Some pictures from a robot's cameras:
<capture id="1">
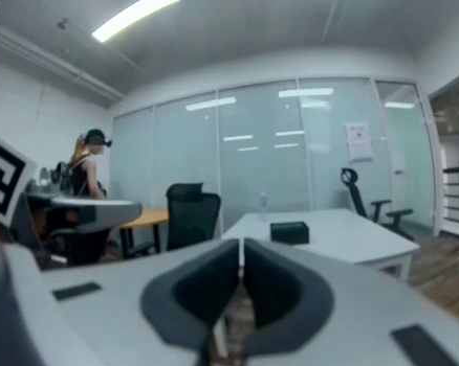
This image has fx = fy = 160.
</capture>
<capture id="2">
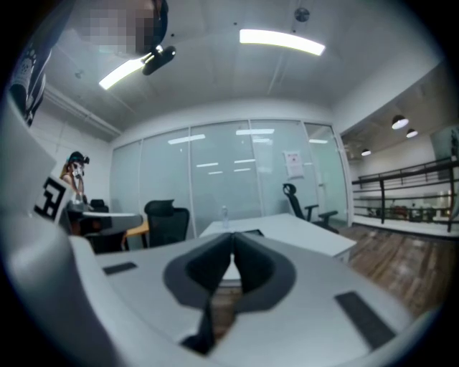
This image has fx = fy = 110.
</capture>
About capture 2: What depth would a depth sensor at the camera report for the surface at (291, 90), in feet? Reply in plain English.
Looking through the camera, the surface at (291, 90) is about 6.1 ft away.
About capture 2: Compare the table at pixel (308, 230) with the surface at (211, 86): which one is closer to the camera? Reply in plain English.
Of the two, the table at pixel (308, 230) and the surface at (211, 86), the one nearest the camera is the table at pixel (308, 230).
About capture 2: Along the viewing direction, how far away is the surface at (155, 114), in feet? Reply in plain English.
The distance between the lens and the surface at (155, 114) is 6.2 ft.
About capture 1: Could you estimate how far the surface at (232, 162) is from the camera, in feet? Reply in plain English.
The estimated depth of the surface at (232, 162) from the camera is 6.3 ft.
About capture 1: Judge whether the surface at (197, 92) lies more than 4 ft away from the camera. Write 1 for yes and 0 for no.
1
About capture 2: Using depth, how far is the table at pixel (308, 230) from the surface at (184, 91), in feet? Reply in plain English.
The distance from the table at pixel (308, 230) to the surface at (184, 91) is 10.4 ft.
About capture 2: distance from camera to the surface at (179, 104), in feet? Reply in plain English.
The surface at (179, 104) sits 6.2 ft from the camera.
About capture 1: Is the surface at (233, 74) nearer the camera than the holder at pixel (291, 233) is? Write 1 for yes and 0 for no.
0
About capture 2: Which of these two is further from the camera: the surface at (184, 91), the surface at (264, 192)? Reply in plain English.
Between the surface at (184, 91) and the surface at (264, 192), the one lying at greater depth is the surface at (184, 91).
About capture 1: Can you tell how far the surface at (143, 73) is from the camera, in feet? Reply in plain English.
The depth at the surface at (143, 73) is 7.8 ft.
